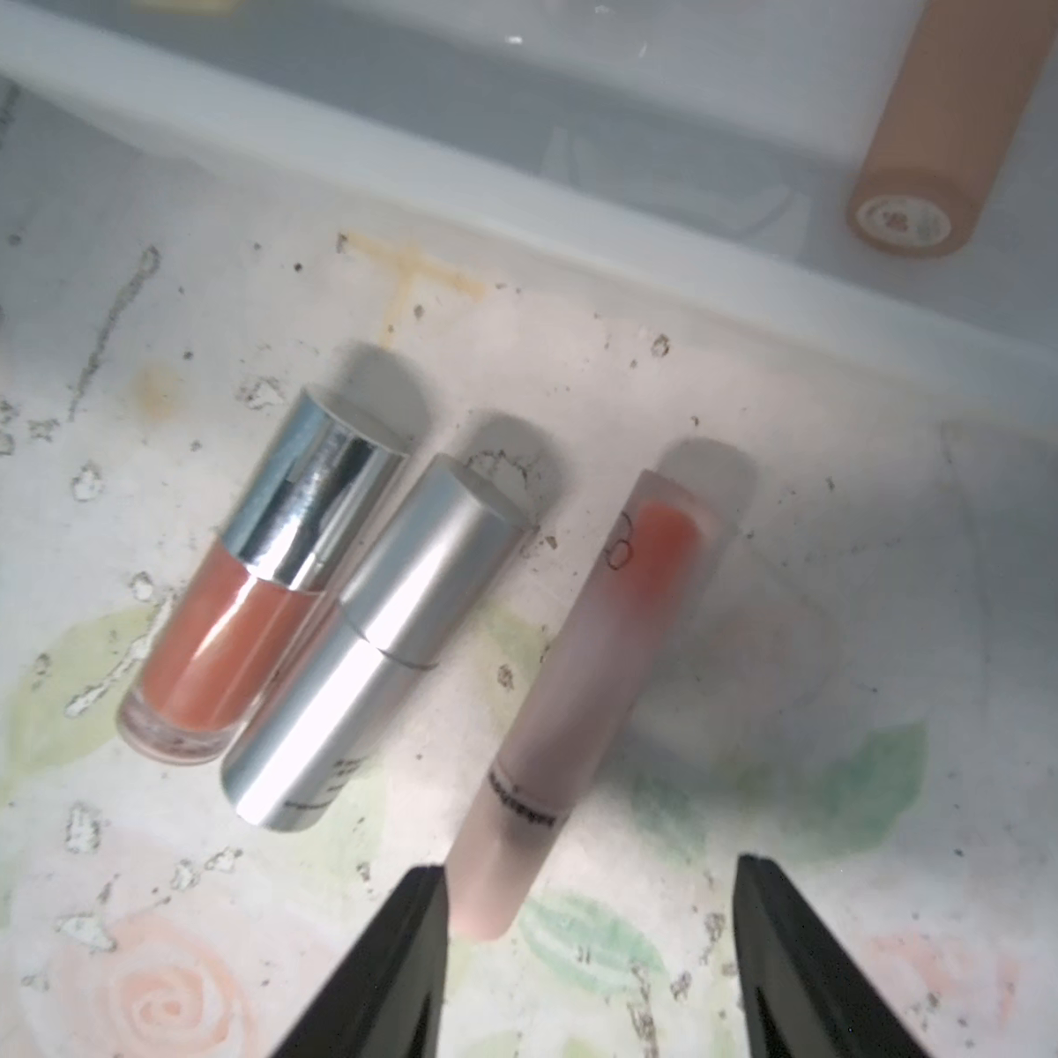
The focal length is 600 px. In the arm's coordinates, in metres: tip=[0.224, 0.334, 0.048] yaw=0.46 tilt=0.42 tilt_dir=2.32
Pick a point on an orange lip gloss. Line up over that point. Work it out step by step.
Orange lip gloss: pixel (234, 623)
Spot straight below the gripper: (600, 784)
Offset right in the image ~ -0.069 m
Offset up in the image ~ 0.034 m
Image right, in the arm's axes = (cos(yaw), sin(yaw)) = (cos(0.46), sin(0.46)) = (0.896, 0.444)
Image up, in the arm's axes = (-sin(yaw), cos(yaw)) = (-0.444, 0.896)
Move = offset right * image right + offset up * image up = -0.069 * (0.896, 0.444) + 0.034 * (-0.444, 0.896) = (-0.077, 0.000) m
Goal = tip + move = (0.224, 0.334) + (-0.077, 0.000) = (0.147, 0.334) m
Distance to move = sqrt((-0.077)**2 + 0.000**2) = 0.077 m
Lined up to begin with (within 0.02 m)? 0.077 >= 0.02, so no
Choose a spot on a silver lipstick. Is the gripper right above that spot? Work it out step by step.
Silver lipstick: pixel (364, 642)
Spot straight below the gripper: (600, 784)
Offset right in the image ~ -0.042 m
Offset up in the image ~ 0.032 m
Image right, in the arm's axes = (cos(yaw), sin(yaw)) = (cos(0.46), sin(0.46)) = (0.896, 0.444)
Image up, in the arm's axes = (-sin(yaw), cos(yaw)) = (-0.444, 0.896)
Move = offset right * image right + offset up * image up = -0.042 * (0.896, 0.444) + 0.032 * (-0.444, 0.896) = (-0.052, 0.010) m
Goal = tip + move = (0.224, 0.334) + (-0.052, 0.010) = (0.172, 0.344) m
Distance to move = sqrt((-0.052)**2 + 0.010**2) = 0.053 m
Lined up (within 0.02 m)? 0.053 >= 0.02, so no
